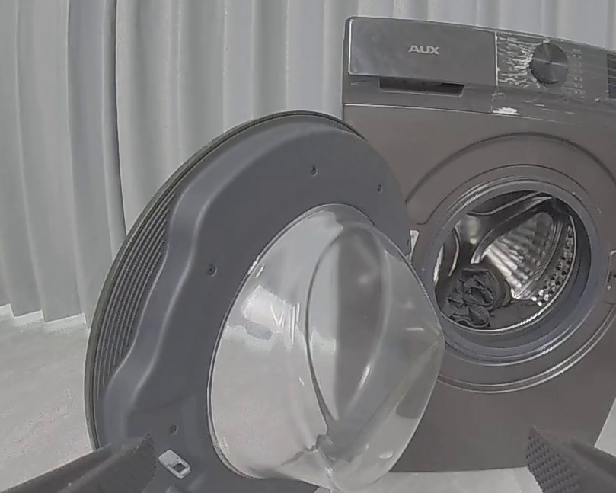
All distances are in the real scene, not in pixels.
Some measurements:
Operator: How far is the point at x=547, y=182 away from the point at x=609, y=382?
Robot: About 450 mm apart.
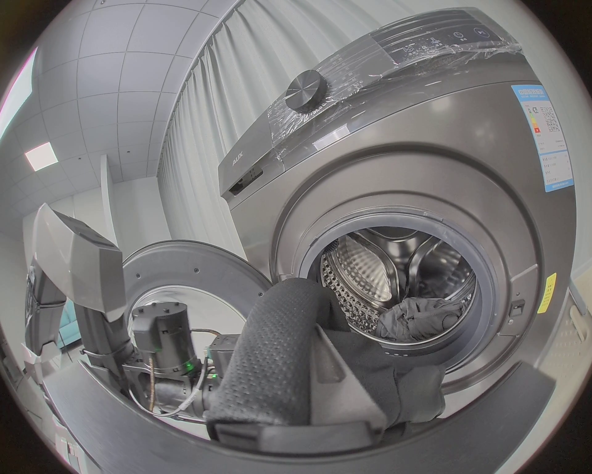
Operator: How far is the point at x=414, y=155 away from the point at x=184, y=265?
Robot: About 376 mm apart.
